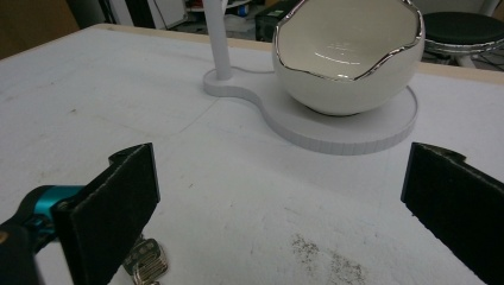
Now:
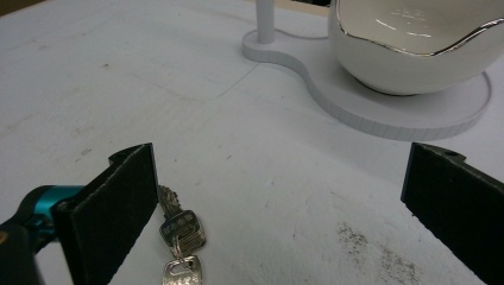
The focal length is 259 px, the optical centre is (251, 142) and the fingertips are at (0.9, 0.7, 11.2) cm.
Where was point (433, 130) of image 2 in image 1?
[371, 143]
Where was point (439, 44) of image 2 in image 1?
[361, 70]
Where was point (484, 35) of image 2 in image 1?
[392, 59]
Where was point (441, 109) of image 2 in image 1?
[378, 124]
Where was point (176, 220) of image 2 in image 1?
[138, 249]
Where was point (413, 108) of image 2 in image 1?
[353, 126]
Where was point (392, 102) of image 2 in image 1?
[336, 122]
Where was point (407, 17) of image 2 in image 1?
[340, 49]
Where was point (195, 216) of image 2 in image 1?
[157, 244]
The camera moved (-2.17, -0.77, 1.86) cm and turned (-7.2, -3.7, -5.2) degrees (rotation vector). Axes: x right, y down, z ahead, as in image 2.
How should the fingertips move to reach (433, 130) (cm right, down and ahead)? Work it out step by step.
Same point in image 1: (371, 143)
Lens distortion: small
Without the rotation = (371, 143) rotated by (7.2, 3.7, 5.2) degrees = (394, 122)
Shift in x = 394 - 433 = -39 px
Pixels from centre = 394 - 251 = 143 px
Depth = (focal length · move right - pixels from centre · move ahead) / shift = (259 · (-2.17) - 143 · 1.86) / (-39) = (-562.03 - 265.98) / (-39) = -828.01 / (-39) = 21.2 cm
Right of the camera = (x - centre x) · depth / focal length = (433 - 251) · 21.2 / 259 = 14.9 cm
Down from the camera = (y - centre y) · depth / focal length = (130 - 142) · 21.2 / 259 = -1.0 cm
Offset = (right, down, depth) - fingertips = (14.9, -1.0, 21.2) - (0.9, 0.7, 11.2) = (14.0, -1.7, 10.0) cm
Would closing now pinch that exact spot? no
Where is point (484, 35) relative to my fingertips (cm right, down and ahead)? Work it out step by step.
Same point in image 1: (392, 59)
Lens distortion: small
Without the rotation = (392, 59) rotated by (7.2, 3.7, 5.2) degrees = (431, 33)
Shift in x = 431 - 484 = -53 px
Pixels from centre = 431 - 251 = 180 px
Depth = (focal length · move right - pixels from centre · move ahead) / shift = (259 · (-2.17) - 180 · 1.86) / (-53) = (-562.03 - 334.8) / (-53) = -896.83 / (-53) = 16.9 cm
Right of the camera = (x - centre x) · depth / focal length = (484 - 251) · 16.9 / 259 = 15.2 cm
Down from the camera = (y - centre y) · depth / focal length = (35 - 142) · 16.9 / 259 = -7.0 cm
Offset = (right, down, depth) - fingertips = (15.2, -7.0, 16.9) - (0.9, 0.7, 11.2) = (14.3, -7.7, 5.7) cm
Would closing now pinch that exact spot? no
